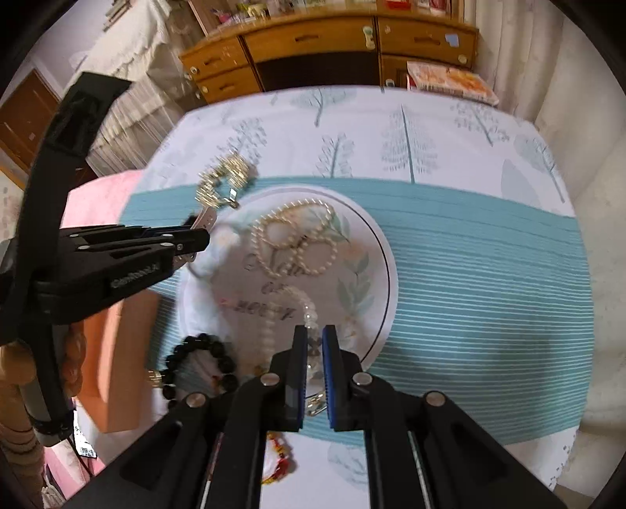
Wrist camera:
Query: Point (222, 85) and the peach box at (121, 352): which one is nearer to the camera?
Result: the peach box at (121, 352)
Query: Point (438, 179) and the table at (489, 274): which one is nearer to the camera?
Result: the table at (489, 274)
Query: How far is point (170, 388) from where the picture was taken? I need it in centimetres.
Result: 17.3 centimetres
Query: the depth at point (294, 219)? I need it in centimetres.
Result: 21.5 centimetres
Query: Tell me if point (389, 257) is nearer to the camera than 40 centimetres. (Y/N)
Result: Y
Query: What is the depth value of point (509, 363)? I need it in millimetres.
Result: 131 millimetres
